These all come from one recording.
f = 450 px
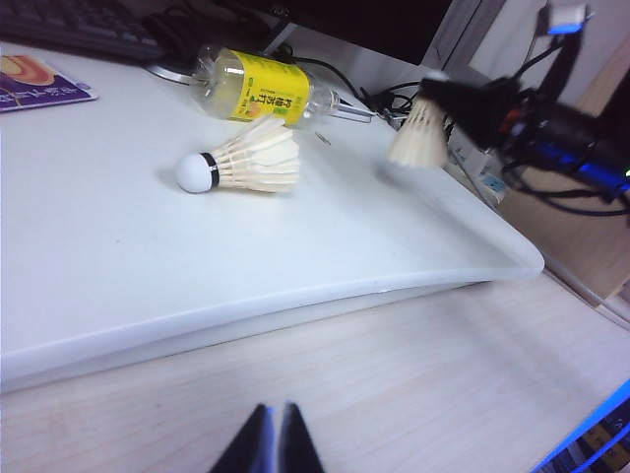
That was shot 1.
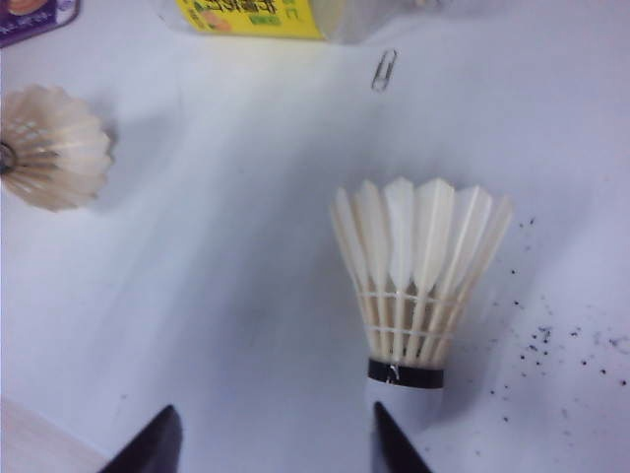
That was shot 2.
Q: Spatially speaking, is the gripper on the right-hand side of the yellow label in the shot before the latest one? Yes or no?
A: yes
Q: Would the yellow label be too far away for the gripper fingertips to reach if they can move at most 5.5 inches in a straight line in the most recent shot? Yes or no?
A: yes
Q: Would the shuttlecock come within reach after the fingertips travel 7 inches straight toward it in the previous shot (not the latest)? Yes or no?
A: no
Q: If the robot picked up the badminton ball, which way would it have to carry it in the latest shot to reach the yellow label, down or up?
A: up
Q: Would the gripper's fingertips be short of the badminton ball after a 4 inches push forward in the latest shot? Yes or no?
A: yes
